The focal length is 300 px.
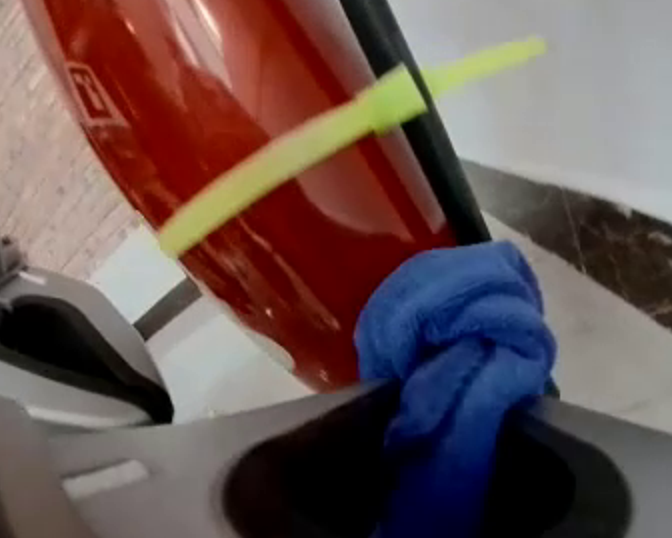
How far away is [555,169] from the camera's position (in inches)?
6.89

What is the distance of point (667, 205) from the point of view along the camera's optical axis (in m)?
0.09

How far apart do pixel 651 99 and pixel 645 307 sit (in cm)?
15.0

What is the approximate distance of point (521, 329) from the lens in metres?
0.07

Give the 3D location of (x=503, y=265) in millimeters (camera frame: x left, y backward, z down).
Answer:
(-51, -83, 0)

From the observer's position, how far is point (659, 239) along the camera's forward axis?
0.10 metres

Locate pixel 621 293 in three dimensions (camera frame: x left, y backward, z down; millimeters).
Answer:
(-209, -161, 25)

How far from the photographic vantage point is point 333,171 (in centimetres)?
9.3

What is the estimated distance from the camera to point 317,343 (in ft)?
0.40

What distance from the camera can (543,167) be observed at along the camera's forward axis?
188 millimetres

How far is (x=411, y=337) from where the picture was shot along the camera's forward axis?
88mm

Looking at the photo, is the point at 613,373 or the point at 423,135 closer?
the point at 423,135

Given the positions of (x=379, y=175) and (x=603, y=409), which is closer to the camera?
(x=379, y=175)

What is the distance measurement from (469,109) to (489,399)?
11.50 inches

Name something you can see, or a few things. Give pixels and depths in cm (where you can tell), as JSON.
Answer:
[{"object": "red fire extinguisher", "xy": [193, 103], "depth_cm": 8.7}, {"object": "bunched blue cloth", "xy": [453, 383]}]

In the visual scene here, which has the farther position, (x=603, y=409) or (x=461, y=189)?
(x=603, y=409)

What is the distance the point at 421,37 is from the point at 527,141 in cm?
18.1

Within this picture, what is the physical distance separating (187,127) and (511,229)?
348mm
